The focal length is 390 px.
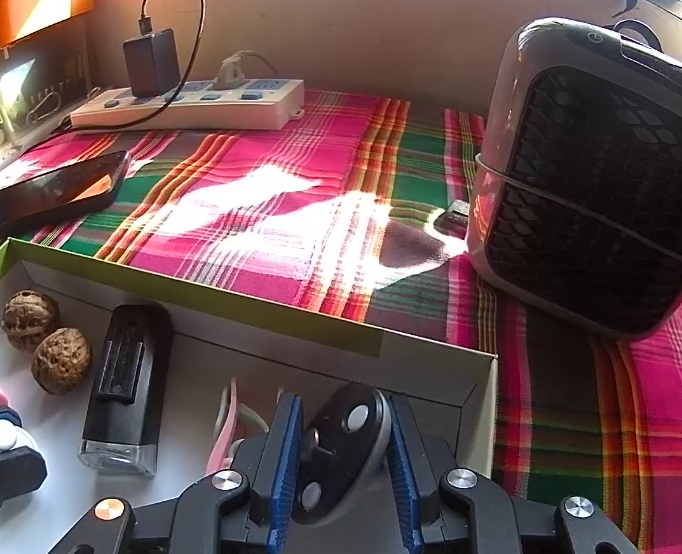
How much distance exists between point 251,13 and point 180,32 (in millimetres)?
108

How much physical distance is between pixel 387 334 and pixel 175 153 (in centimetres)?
24.8

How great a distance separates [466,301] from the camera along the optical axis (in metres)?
0.18

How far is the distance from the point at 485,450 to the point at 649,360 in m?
0.14

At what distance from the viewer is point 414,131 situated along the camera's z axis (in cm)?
32.1

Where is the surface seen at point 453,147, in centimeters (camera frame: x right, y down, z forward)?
(9.3, -10.9, 30.3)

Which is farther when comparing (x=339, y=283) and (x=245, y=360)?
(x=339, y=283)

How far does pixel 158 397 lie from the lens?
130 mm

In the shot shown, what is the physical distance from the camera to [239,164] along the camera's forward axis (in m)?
0.27

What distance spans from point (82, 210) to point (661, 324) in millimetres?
344

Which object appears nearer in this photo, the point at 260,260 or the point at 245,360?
the point at 245,360

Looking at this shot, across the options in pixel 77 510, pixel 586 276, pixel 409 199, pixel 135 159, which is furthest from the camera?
pixel 135 159

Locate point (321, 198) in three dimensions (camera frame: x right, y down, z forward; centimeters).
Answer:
(-1.2, -4.8, 23.6)

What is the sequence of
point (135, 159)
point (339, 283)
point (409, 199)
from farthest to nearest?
point (135, 159) > point (409, 199) > point (339, 283)

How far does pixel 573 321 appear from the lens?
0.16 m

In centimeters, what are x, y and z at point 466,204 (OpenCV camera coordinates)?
(7.7, -4.5, 22.9)

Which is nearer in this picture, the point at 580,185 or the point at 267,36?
the point at 580,185

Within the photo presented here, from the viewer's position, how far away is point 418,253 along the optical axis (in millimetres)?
202

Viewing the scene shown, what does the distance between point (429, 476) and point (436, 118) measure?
344mm

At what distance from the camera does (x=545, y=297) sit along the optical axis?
0.16 metres

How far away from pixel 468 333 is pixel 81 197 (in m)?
0.26

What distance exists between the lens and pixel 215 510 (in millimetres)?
65

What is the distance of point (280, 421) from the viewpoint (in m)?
0.10
